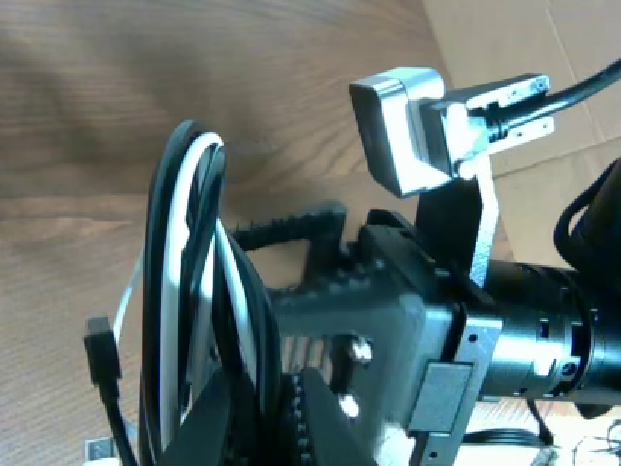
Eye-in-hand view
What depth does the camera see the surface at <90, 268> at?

335 mm

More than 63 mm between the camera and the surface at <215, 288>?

yes

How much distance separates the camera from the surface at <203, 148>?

105 mm

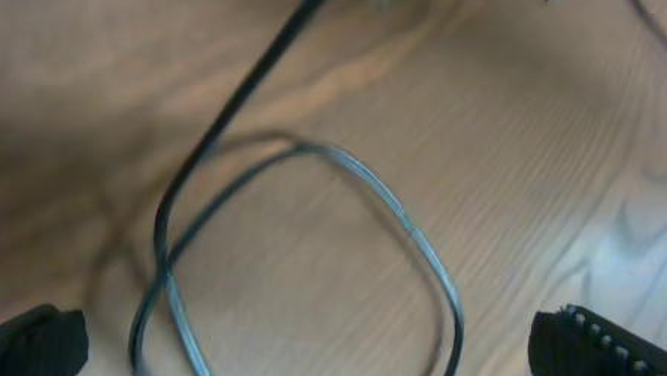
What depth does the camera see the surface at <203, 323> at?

199 mm

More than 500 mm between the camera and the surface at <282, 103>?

no

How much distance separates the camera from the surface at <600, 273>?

335 mm

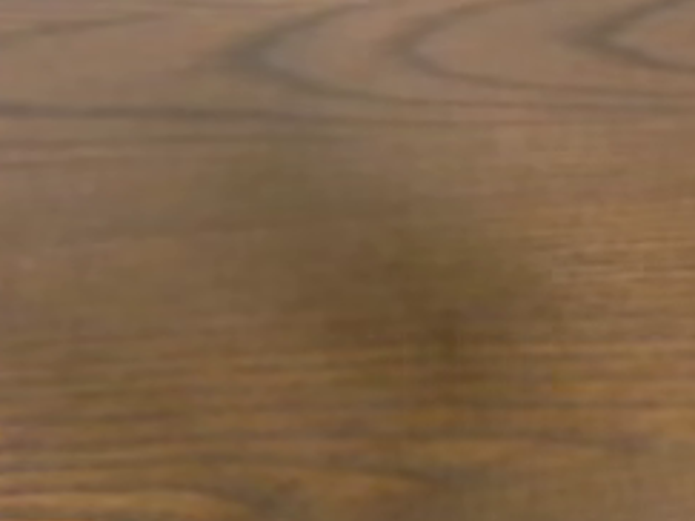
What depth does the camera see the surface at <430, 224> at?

477 mm

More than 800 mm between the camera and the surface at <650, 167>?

no

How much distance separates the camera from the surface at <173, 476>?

425 mm

